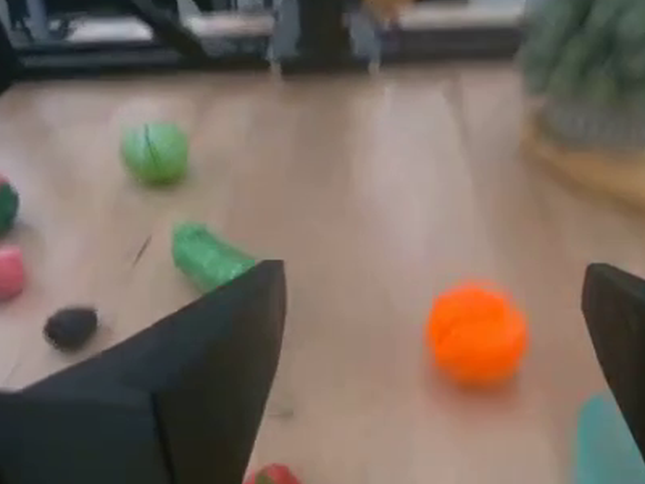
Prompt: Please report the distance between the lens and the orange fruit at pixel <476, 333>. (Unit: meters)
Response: 0.258 meters.

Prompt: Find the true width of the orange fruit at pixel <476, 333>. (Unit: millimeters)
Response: 50 millimeters.

